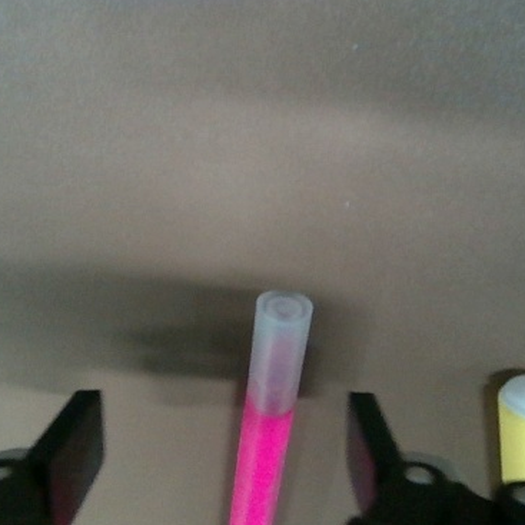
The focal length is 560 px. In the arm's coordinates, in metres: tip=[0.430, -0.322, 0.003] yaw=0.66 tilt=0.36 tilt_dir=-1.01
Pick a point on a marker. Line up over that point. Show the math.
Marker: pixel (263, 481)
Going straight down, the gripper lands at: (227, 403)
Offset right in the picture ≈ 0.011 m
Offset up in the picture ≈ -0.025 m
Picture right, in the arm's axes = (cos(yaw), sin(yaw)) = (cos(0.66), sin(0.66)) = (0.790, 0.613)
Picture up, in the arm's axes = (-sin(yaw), cos(yaw)) = (-0.613, 0.790)
Move = offset right * picture right + offset up * picture up = 0.011 * (0.790, 0.613) + (-0.025) * (-0.613, 0.790) = (0.024, -0.013) m
Goal = tip + move = (0.430, -0.322) + (0.024, -0.013) = (0.454, -0.335) m
Distance to move = sqrt(0.024^2 + (-0.013)^2) = 0.027 m
Lined up already (within 0.02 m)? 0.027 >= 0.02, so no
